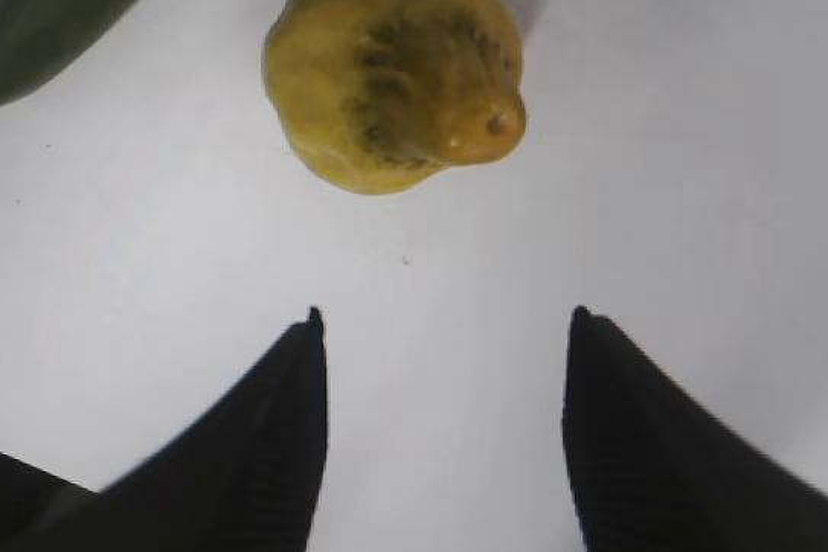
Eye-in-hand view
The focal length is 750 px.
What about the pear located at (397, 67), within 0.2 m of the jaw tips?
Answer: yes
